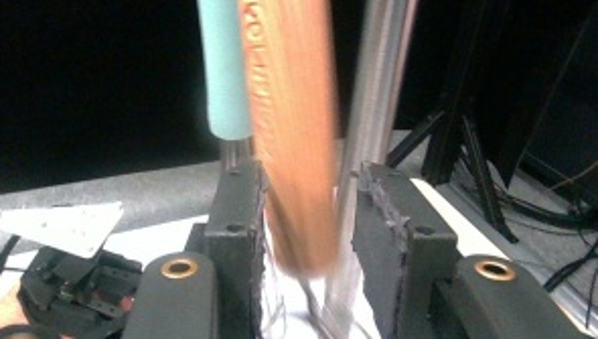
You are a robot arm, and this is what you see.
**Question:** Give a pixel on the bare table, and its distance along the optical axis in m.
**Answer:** I can't see the bare table here.

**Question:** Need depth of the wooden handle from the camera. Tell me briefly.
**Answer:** The wooden handle sits about 0.12 m away.

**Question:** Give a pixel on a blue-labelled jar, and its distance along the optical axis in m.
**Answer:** I don't see the blue-labelled jar anywhere in the frame.

